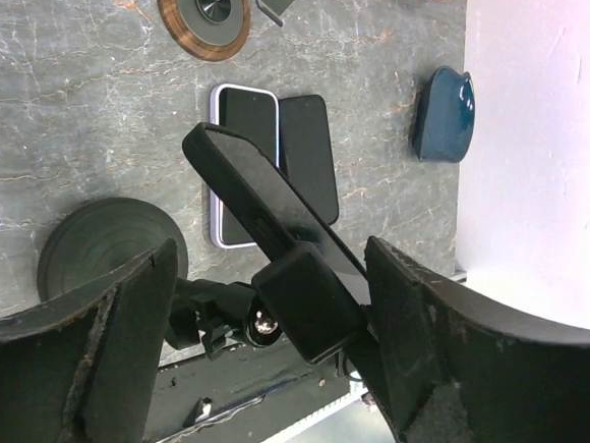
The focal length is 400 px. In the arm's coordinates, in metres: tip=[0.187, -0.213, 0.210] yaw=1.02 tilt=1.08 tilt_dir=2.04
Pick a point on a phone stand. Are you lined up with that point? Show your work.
Phone stand: pixel (202, 0)
Spot straight below the gripper: (270, 249)
Error right in the image ≈ 0.093 m (measured parallel to the ground, though from here the point appears left of the landing spot)
Error up in the image ≈ 0.181 m
Image right, in the arm's axes = (cos(yaw), sin(yaw)) = (cos(1.02), sin(1.02)) = (0.523, 0.852)
Image up, in the arm's axes = (-sin(yaw), cos(yaw)) = (-0.852, 0.523)
Move = error right · image right + error up · image up = 0.093 · (0.523, 0.852) + 0.181 · (-0.852, 0.523) = (-0.106, 0.174) m
New position = tip + move = (0.187, -0.213) + (-0.106, 0.174) = (0.081, -0.039) m
Length of the move = √((-0.106)² + 0.174²) = 0.204 m
Lined up (within 0.02 m)? 0.204 ≥ 0.02, so no
